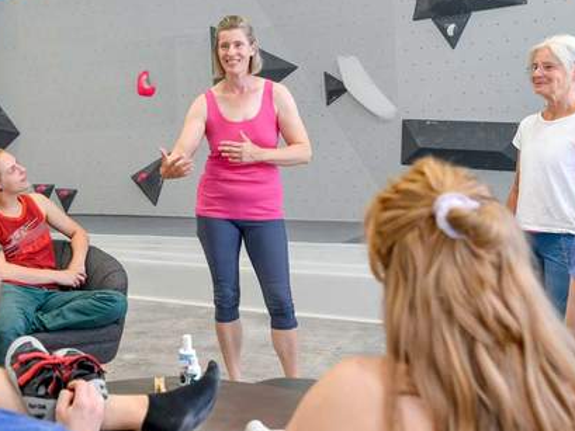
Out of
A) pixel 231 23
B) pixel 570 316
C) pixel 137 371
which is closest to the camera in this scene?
pixel 570 316

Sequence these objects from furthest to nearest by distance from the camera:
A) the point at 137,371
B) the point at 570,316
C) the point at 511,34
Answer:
the point at 511,34
the point at 137,371
the point at 570,316

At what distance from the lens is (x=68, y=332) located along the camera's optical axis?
3.26 meters

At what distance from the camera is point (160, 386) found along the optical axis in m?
2.40

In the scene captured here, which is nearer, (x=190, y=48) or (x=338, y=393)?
(x=338, y=393)

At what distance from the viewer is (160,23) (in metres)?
7.56

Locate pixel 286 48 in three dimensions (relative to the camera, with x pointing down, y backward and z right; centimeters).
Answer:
(-132, -706, -1)

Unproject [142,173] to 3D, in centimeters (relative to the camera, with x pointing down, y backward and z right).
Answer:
(-38, -791, -130)

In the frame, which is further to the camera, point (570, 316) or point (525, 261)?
point (570, 316)

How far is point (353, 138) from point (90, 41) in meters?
2.61

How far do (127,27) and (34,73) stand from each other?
112 centimetres

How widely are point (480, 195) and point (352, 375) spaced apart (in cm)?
27

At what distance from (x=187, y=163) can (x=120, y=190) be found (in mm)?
5062

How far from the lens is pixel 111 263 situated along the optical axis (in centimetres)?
372

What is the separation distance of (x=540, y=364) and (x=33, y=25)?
7738mm

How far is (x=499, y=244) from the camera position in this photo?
108 cm

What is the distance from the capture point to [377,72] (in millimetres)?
6751

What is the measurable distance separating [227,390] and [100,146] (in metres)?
5.90

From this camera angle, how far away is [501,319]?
41.9 inches

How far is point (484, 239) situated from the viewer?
1070mm

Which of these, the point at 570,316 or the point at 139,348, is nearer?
the point at 570,316

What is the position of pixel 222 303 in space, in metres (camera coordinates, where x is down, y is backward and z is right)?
(0.33, -3.29, -0.24)

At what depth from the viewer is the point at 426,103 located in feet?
21.7
